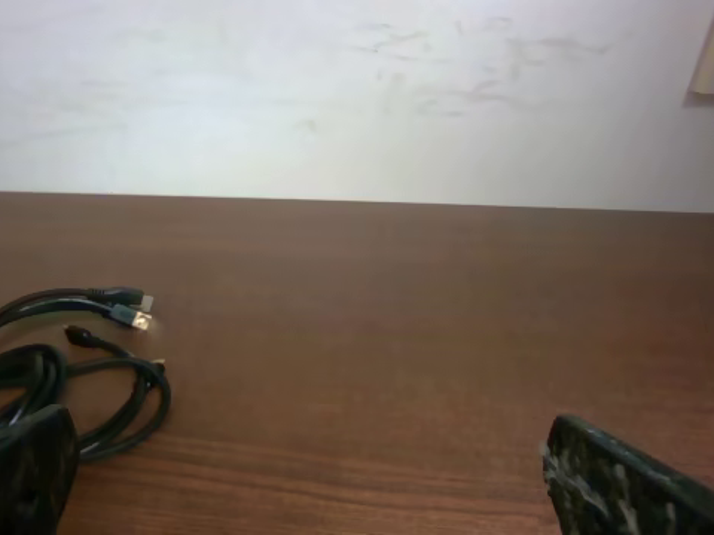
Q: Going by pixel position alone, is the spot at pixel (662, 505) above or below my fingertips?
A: The spot at pixel (662, 505) appears below the fingertips in the shot.
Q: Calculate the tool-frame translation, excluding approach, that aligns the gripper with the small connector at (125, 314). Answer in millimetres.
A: Aligning the claw with the small connector at (125, 314) in the gripper's own frame takes 155 millimetres left and 127 millimetres down.
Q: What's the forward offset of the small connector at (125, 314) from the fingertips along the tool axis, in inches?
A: Along the tool axis, the small connector at (125, 314) sits beyond the tool tip by 10.5 inches.
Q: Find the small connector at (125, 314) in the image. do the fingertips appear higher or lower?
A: The fingertips are lower in the image.
